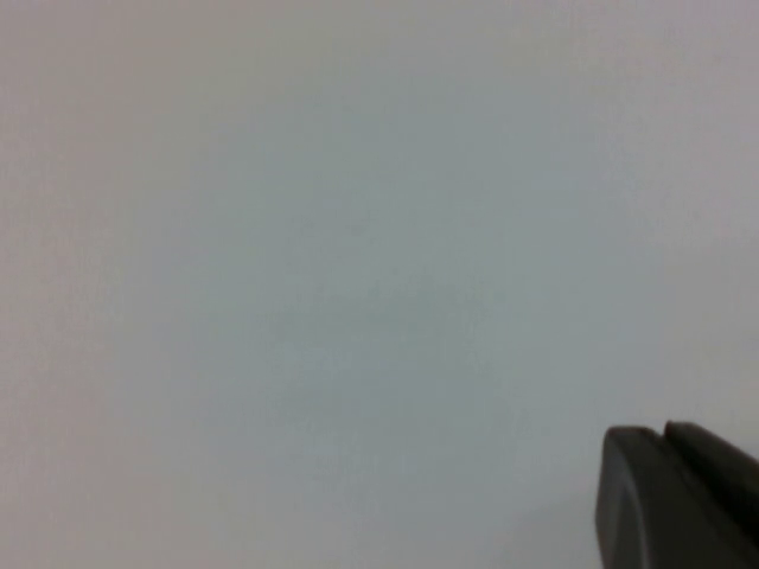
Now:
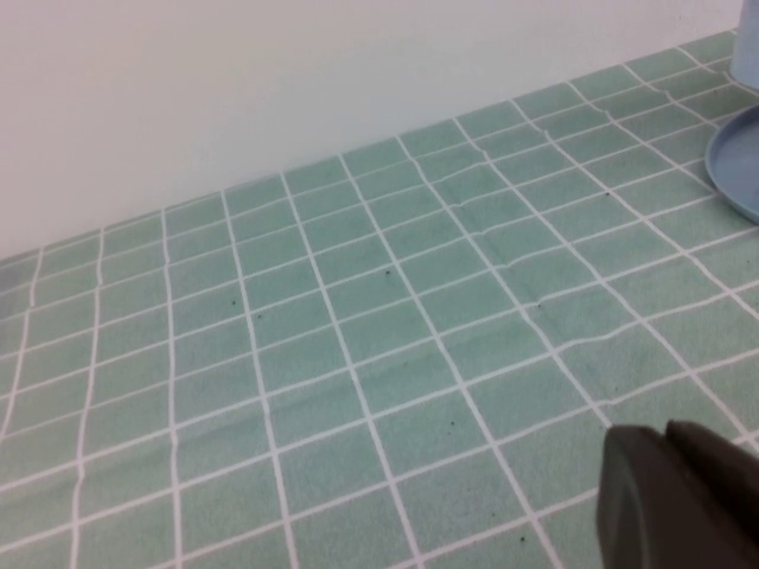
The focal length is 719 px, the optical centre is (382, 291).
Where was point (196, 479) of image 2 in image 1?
out of view
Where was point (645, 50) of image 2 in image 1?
out of view
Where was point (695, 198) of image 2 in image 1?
out of view
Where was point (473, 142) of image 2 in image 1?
out of view
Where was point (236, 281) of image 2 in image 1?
out of view
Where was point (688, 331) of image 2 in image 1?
out of view
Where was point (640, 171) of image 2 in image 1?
out of view
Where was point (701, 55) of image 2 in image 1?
out of view
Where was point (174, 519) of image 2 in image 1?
out of view
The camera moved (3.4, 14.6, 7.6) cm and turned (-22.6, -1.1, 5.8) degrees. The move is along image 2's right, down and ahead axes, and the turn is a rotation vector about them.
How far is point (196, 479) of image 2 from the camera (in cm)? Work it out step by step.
Match in image 1: out of view, so can't triangulate
Depth ≈ 32.8 cm
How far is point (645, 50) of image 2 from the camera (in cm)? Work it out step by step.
Match in image 1: out of view, so can't triangulate
Depth ≈ 54.5 cm
